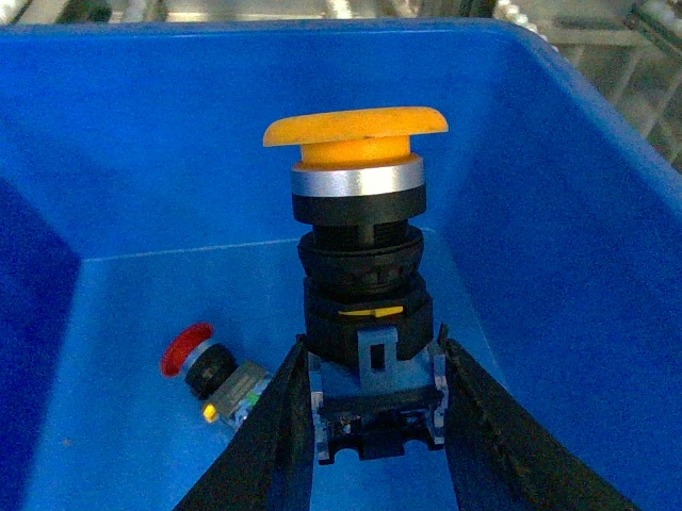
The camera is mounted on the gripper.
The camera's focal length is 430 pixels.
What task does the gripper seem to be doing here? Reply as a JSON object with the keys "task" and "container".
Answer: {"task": "picking up or holding a push-button-like part", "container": "blue bin"}
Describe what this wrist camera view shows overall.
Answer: The view looks down into a blue bin. Dark gripper fingers reach in from the bottom edge, around a black part with an orange mushroom-shaped cap and a silver ring. Another part with a red cap and a dark body lies on the bin floor to the left.
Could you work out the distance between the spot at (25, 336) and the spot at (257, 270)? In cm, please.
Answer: 16
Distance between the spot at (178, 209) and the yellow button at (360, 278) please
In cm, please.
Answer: 26
